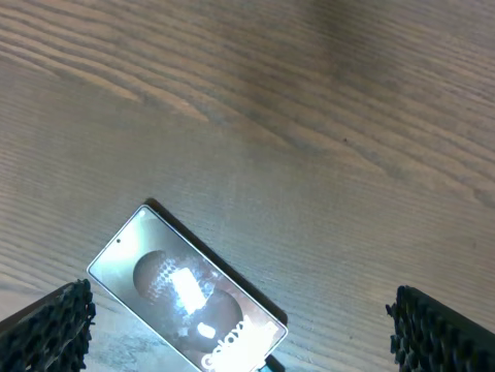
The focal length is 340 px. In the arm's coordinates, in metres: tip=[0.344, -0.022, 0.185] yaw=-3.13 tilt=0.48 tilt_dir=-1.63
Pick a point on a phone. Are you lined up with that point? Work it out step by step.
Phone: at (150, 268)
Going straight down, the gripper lands at: (240, 230)
Gap right in the image: about -0.075 m
Gap up in the image: about -0.031 m
Image right, in the arm's axes = (cos(yaw), sin(yaw)) = (cos(-3.13), sin(-3.13)) = (-1.000, -0.012)
Image up, in the arm's axes = (-sin(yaw), cos(yaw)) = (0.012, -1.000)
Move = gap right * image right + gap up * image up = -0.075 * (-1.000, -0.012) + (-0.031) * (0.012, -1.000) = (0.075, 0.032) m
Target = tip + move = (0.344, -0.022) + (0.075, 0.032) = (0.419, 0.010) m
Distance to move = sqrt(0.075^2 + 0.032^2) = 0.082 m
Lined up (within 0.02 m)? 0.082 >= 0.02, so no
